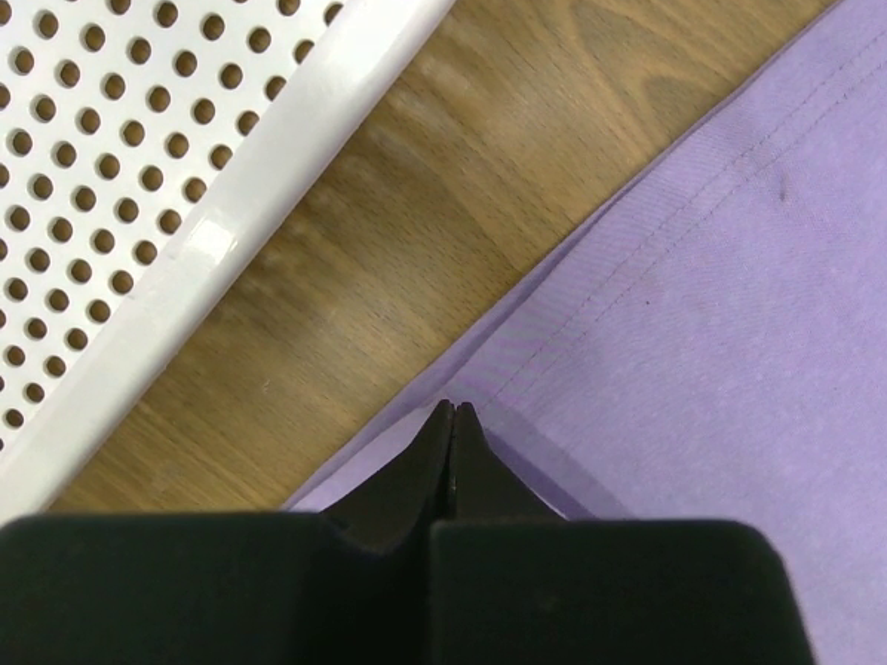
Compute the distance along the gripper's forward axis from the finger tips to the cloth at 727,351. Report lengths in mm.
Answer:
25 mm or so.
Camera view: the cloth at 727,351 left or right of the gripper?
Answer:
Right for the cloth at 727,351.
